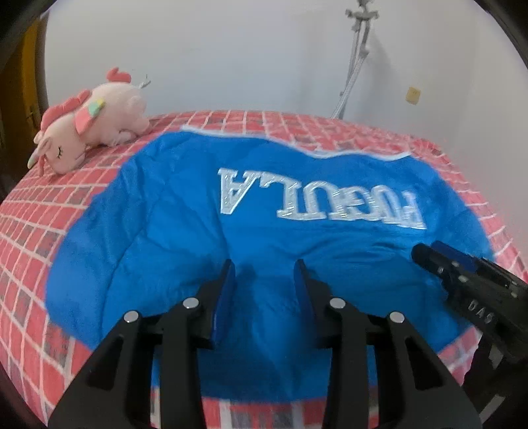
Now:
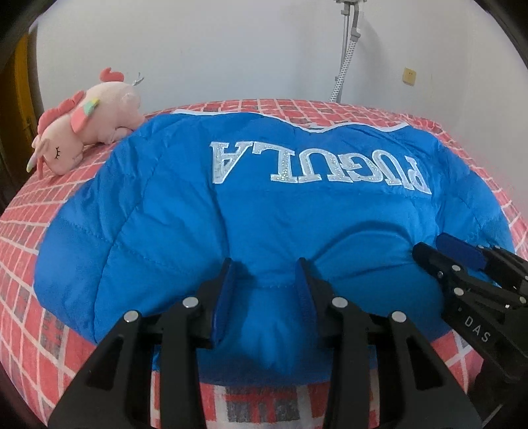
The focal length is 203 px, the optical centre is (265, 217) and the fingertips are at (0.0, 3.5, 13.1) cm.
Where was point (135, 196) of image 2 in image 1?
[140, 220]
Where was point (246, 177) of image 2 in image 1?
[254, 210]
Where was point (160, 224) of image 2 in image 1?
[164, 250]
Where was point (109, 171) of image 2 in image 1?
[114, 192]
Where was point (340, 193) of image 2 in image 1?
[341, 231]
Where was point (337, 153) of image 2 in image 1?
[339, 187]
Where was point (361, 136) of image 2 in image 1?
[363, 168]
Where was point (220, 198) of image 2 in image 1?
[226, 228]
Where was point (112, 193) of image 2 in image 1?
[117, 216]
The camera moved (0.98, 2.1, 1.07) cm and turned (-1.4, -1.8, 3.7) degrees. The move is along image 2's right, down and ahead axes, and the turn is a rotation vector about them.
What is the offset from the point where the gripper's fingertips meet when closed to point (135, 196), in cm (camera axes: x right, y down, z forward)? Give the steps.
Same point in image 1: (140, 220)
Lens distortion: too large to triangulate
Estimated depth ≈ 12.3 cm
Right of the camera ≈ -9.2 cm
Down from the camera ≈ -1.5 cm
Offset = (right, down, depth) − fingertips = (-9.2, -1.5, 12.3) − (0.0, 3.5, 13.1) = (-9.2, -5.0, -0.8) cm
Between the fingers? no
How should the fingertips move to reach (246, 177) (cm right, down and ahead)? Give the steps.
Same point in image 1: (254, 210)
Lens distortion: small
With the camera's turn undone = (254, 210) rotated by (1.4, 1.8, -3.7) degrees = (260, 206)
Disparity in y = 206 − 177 = 29 px
Pixels from centre = 206 − 217 = -11 px
Depth = (focal length × move down − pixels from centre × move ahead) ÷ disparity = (203 × 2.1 − (-11) × 1.07) ÷ 29 = (426.3 − (-11.77)) ÷ 29 = 438.07 ÷ 29 = 15.1 cm
Right of the camera = (x − centre x) × depth ÷ focal length = (246 − 265) × 15.1 ÷ 203 = -1.4 cm
Down from the camera = (y − centre y) × depth ÷ focal length = (177 − 217) × 15.1 ÷ 203 = -3.0 cm
Offset = (right, down, depth) − fingertips = (-1.4, -3.0, 15.1) − (0.0, 3.5, 13.1) = (-1.4, -6.5, 2.0) cm
Between the fingers? no
